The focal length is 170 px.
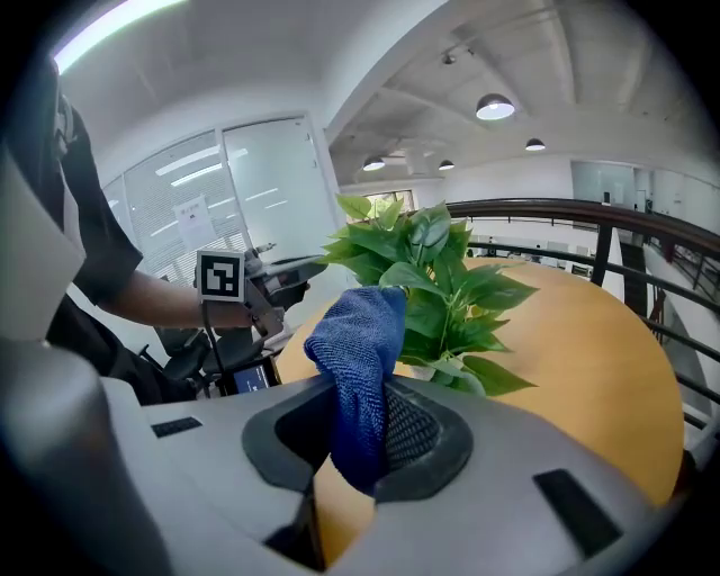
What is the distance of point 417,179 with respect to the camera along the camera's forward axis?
5490 mm

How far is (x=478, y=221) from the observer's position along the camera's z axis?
18.236 feet

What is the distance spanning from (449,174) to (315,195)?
20.583ft

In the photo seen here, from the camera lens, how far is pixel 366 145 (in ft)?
12.740

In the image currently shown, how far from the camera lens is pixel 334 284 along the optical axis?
2.135 meters

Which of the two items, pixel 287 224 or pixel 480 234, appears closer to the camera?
pixel 287 224

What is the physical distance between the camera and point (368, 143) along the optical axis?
3810 mm

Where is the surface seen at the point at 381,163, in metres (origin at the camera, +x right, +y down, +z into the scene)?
(0.489, -2.909, 3.408)

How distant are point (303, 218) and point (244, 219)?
61.8 cm

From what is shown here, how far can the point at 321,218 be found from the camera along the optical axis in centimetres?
183.1

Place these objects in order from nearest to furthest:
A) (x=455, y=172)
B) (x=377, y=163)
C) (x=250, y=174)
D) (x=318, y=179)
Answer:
(x=250, y=174)
(x=318, y=179)
(x=377, y=163)
(x=455, y=172)

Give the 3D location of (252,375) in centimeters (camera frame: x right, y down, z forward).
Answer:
(-17.7, 14.1, 23.4)

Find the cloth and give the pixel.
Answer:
(357,339)

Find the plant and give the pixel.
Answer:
(421, 275)

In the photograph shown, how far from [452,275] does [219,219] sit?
1964 millimetres

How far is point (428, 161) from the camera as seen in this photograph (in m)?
4.579

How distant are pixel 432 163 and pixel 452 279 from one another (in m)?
6.573

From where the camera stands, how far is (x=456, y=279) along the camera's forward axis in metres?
0.195
